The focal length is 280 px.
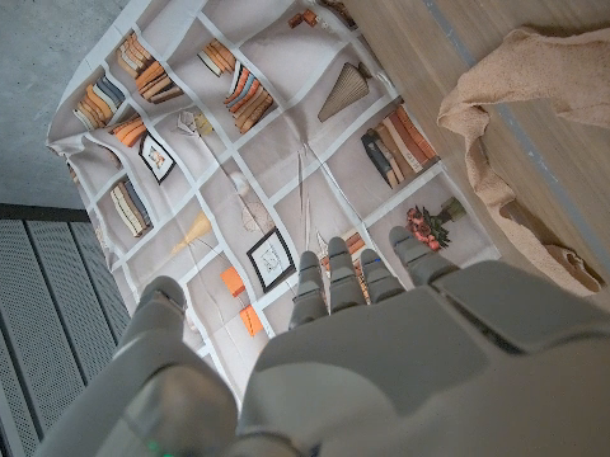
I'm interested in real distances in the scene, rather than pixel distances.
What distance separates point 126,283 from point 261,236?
42.7 centimetres

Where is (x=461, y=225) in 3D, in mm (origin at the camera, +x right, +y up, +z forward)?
(305, 5, 557)

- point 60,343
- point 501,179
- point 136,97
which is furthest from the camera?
point 60,343

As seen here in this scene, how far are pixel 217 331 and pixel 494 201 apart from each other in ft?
2.025

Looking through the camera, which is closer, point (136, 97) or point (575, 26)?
point (575, 26)

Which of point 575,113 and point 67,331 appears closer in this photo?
point 575,113

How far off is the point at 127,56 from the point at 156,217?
444 mm

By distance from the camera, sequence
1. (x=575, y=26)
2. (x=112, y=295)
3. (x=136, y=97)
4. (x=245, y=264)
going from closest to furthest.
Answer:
(x=575, y=26) → (x=245, y=264) → (x=136, y=97) → (x=112, y=295)

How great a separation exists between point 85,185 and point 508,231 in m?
1.039

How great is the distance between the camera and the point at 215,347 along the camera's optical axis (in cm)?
68.4

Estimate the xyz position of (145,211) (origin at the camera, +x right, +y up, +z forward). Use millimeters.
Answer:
(-443, 43, 777)

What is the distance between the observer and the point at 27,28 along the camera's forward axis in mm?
804

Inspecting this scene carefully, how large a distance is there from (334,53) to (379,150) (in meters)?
0.219

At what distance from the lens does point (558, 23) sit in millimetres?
205

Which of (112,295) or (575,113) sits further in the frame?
(112,295)

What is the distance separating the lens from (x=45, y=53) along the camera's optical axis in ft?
2.872

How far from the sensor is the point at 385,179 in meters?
0.597

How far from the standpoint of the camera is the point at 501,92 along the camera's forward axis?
10.45 inches

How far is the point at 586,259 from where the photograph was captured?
31.0 cm

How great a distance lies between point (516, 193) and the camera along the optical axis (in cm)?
37.3

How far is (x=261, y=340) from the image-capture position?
653 mm

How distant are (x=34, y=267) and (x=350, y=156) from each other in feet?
4.819

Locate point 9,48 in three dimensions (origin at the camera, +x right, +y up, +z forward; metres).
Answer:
(-0.858, 0.479, 0.818)
